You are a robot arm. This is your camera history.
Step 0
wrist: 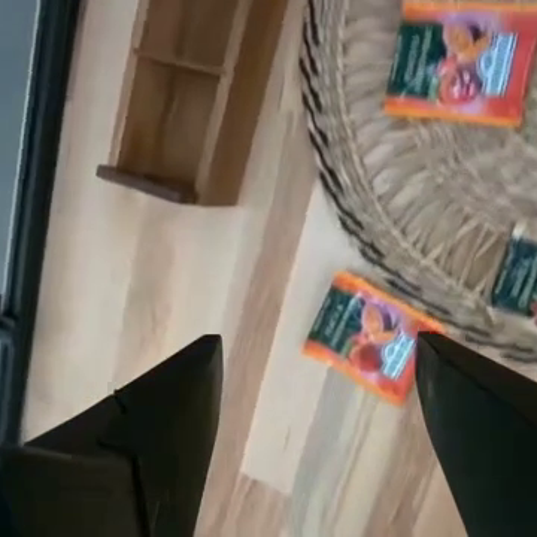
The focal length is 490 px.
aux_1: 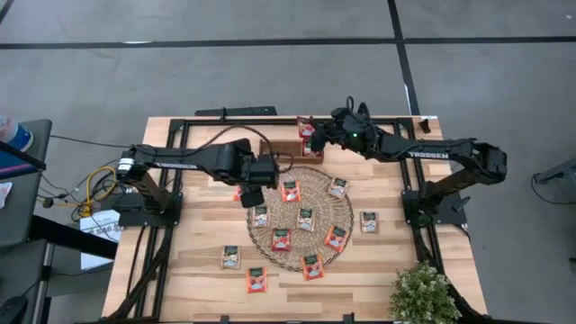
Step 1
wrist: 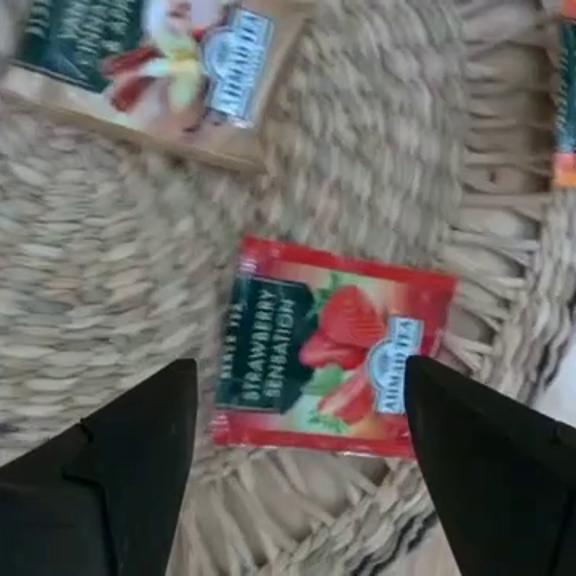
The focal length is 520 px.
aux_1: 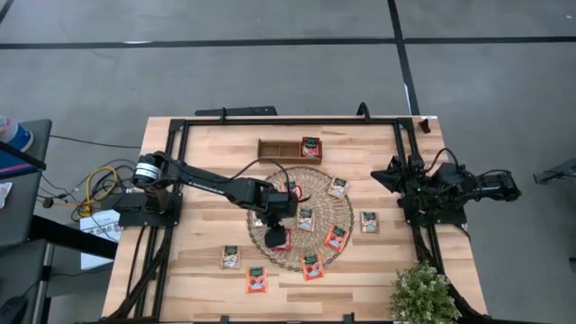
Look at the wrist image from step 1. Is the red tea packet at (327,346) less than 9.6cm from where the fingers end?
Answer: yes
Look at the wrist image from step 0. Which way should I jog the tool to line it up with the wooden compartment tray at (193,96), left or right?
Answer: left
